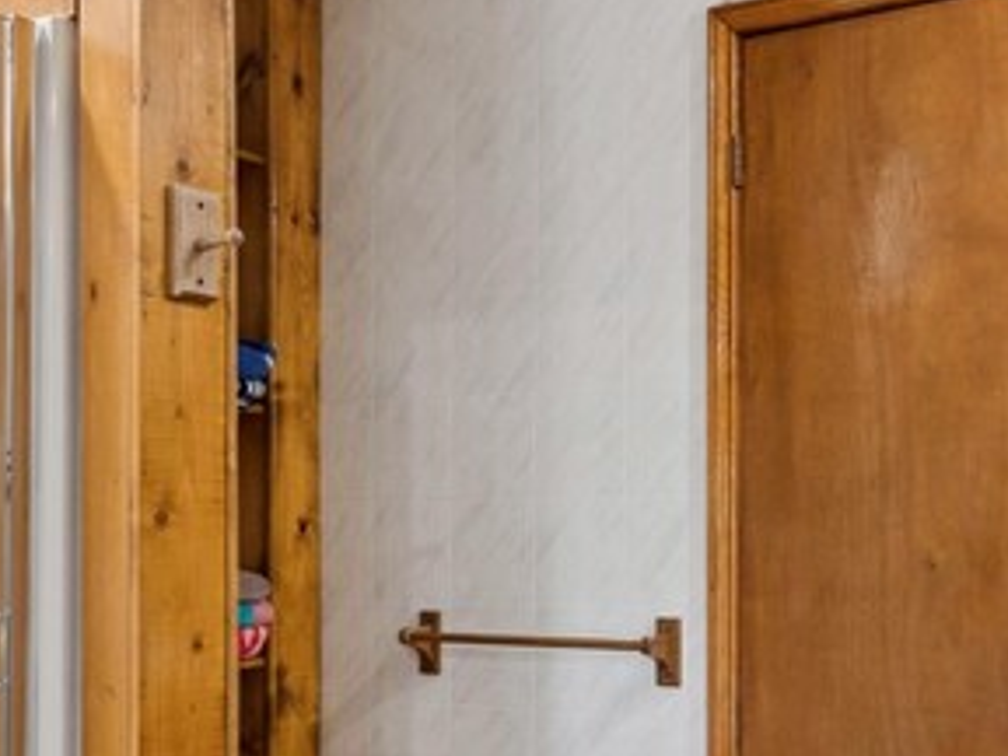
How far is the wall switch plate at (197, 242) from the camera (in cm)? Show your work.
Edges: (201, 186), (201, 302)
Real size ≈ 13.2 cm
Size in the image = 302 − 186 = 116 px
Focal length ≈ 1490 px
Distance = focal length × real size / size in the image = 1490 × 13.2 / 116 = 169.6 cm
